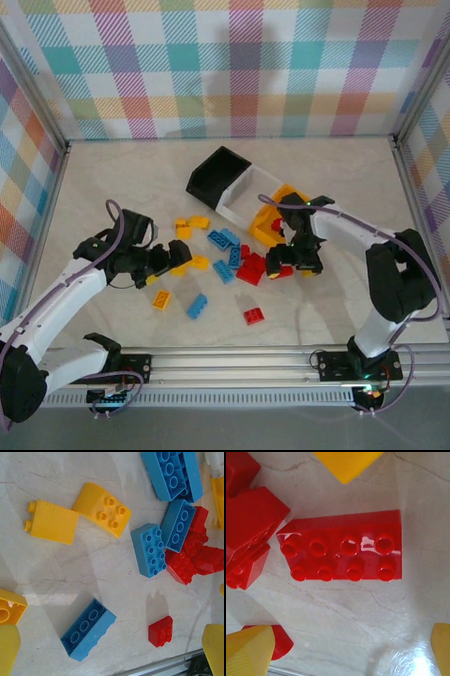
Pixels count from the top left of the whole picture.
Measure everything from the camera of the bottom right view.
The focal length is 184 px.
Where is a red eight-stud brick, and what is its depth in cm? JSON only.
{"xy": [347, 552], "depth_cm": 8.8}
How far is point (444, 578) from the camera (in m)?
0.11
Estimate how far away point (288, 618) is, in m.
0.17
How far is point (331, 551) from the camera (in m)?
0.10
